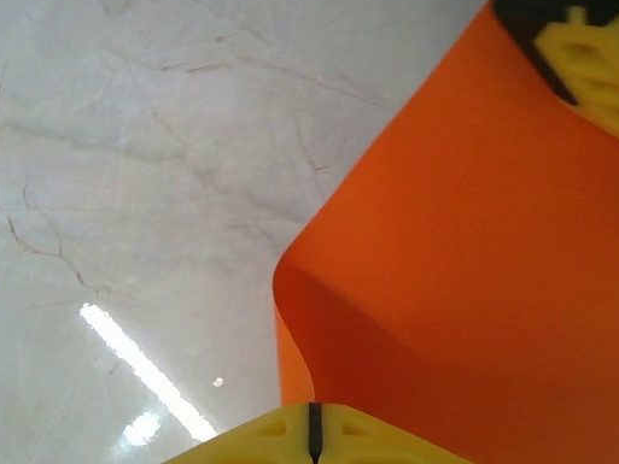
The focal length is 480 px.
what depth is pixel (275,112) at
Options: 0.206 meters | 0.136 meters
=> 0.136 meters
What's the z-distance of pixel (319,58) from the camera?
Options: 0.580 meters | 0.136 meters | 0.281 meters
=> 0.136 meters
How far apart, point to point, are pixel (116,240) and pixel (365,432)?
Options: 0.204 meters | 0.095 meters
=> 0.095 meters
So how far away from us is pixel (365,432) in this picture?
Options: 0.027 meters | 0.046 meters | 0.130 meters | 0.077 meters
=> 0.077 meters
